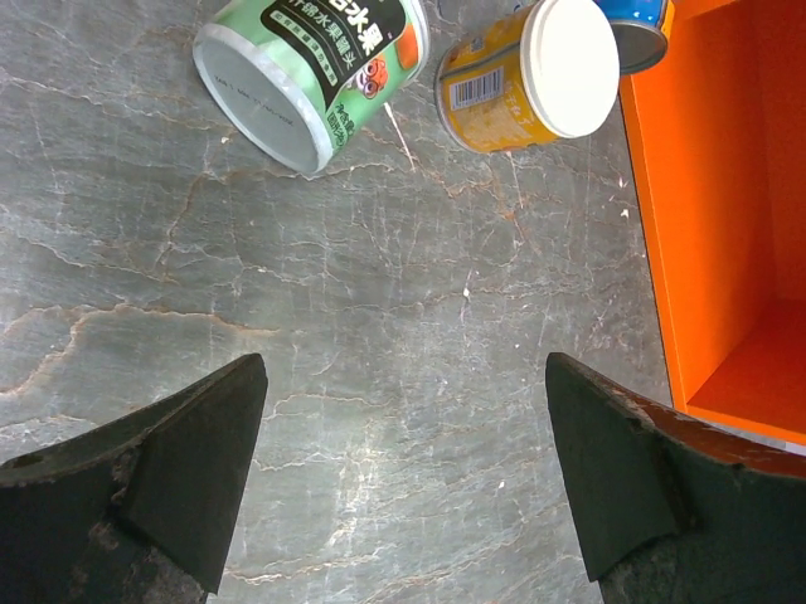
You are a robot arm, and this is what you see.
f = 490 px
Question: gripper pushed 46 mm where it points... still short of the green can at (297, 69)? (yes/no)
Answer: yes

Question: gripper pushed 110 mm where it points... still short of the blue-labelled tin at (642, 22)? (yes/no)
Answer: yes

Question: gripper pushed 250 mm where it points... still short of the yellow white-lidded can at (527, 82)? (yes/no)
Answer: no

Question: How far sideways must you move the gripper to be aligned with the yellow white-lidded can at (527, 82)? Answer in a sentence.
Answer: With respect to the gripper tips, the lateral displacement of the yellow white-lidded can at (527, 82) is 5.7 cm to the right.

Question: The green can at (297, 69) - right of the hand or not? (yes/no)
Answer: no

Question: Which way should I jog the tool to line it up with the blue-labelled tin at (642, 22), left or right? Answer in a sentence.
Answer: Horizontally, the blue-labelled tin at (642, 22) is offset from the gripper to the right.

